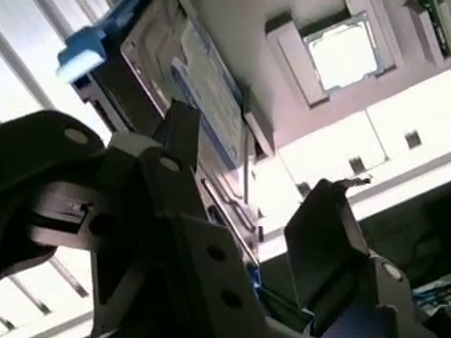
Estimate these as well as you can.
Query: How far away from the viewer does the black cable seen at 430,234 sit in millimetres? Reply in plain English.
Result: The camera is separated from the black cable seen at 430,234 by 1345 millimeters.
